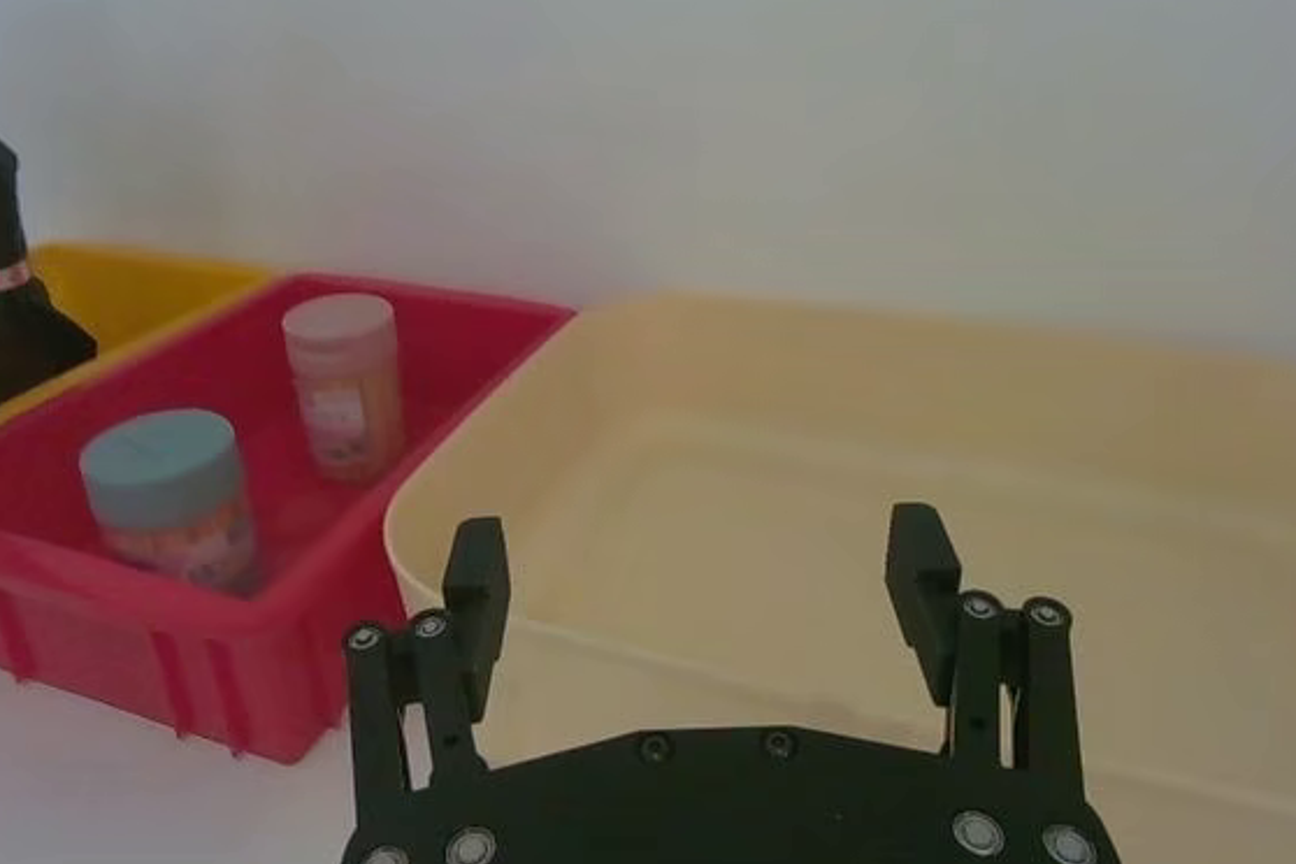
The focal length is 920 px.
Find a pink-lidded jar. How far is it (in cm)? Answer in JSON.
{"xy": [340, 335], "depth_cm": 40.8}
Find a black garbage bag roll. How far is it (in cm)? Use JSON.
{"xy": [15, 342], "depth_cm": 45.9}
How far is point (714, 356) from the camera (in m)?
0.475
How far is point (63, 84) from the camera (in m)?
0.529
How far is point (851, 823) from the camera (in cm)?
10.3
